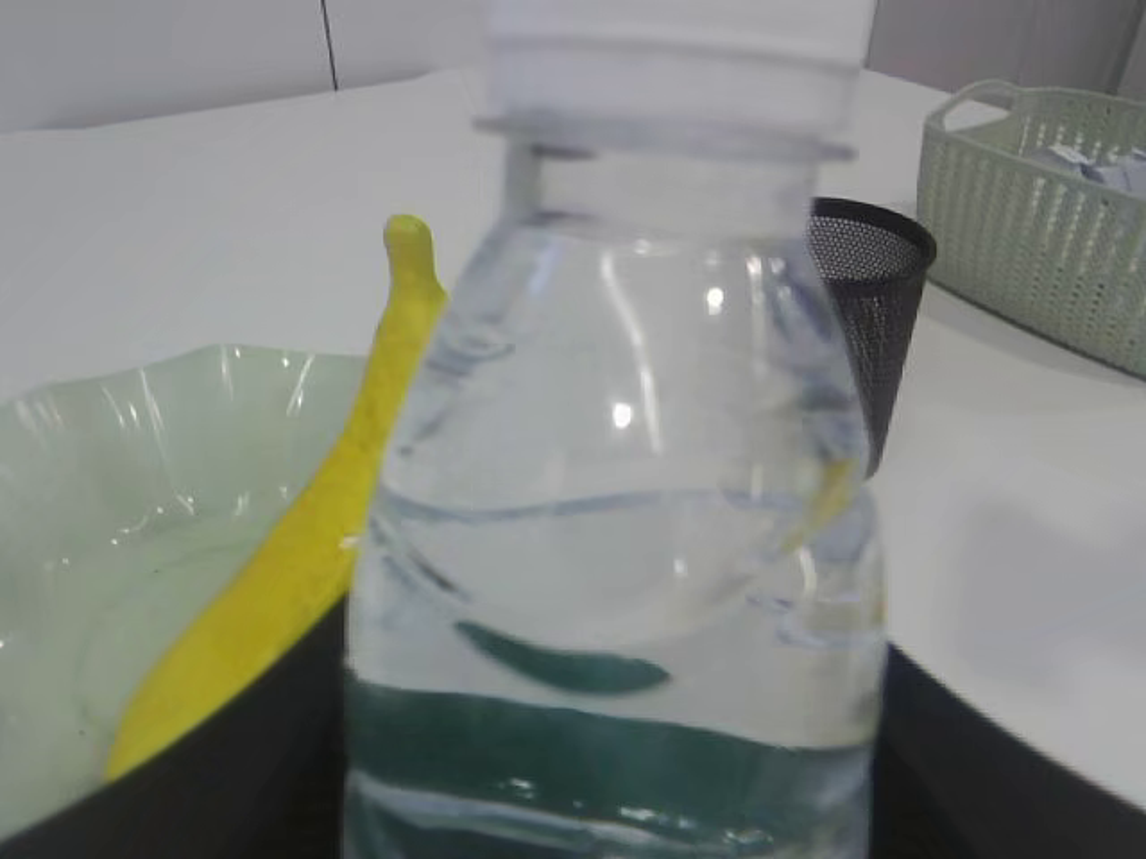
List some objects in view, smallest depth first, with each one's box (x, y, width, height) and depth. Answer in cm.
yellow banana: [106, 217, 340, 561]; 29.0 cm
pale green bowl: [0, 345, 363, 498]; 35.1 cm
black mesh cup: [808, 199, 128, 277]; 38.6 cm
light green plastic basket: [919, 81, 227, 295]; 46.0 cm

